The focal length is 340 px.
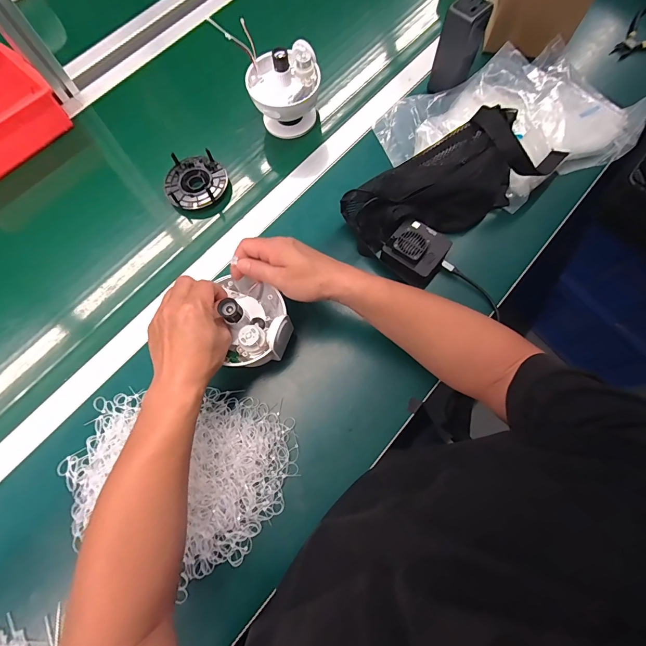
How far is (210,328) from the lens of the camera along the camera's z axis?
36.2 centimetres

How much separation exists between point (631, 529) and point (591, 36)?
81.4 centimetres

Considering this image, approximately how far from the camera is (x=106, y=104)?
0.692 m

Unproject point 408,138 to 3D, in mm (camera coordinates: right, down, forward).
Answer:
(142, -306, 568)

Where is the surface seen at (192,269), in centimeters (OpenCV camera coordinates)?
(-20.4, -8.4, 53.8)

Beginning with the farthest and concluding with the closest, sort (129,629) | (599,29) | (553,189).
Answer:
(599,29) → (553,189) → (129,629)

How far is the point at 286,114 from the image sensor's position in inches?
21.18

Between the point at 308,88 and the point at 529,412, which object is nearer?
the point at 529,412

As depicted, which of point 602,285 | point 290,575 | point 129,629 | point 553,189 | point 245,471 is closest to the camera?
point 129,629

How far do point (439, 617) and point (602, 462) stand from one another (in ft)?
0.462

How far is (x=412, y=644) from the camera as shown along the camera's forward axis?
7.95 inches

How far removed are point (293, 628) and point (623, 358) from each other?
1085 millimetres

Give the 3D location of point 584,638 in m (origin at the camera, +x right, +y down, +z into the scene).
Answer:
(0.121, 0.146, 0.158)

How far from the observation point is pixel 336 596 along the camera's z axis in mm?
279

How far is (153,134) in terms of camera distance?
0.790 meters

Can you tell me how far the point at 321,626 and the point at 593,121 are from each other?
728 mm

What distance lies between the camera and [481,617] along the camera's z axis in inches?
7.41

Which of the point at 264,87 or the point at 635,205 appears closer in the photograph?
the point at 264,87

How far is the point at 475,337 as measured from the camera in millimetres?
374

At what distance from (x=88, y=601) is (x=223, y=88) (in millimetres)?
900

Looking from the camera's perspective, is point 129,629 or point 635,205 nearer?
point 129,629

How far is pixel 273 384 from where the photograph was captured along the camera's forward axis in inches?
18.46

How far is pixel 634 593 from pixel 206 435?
0.396m
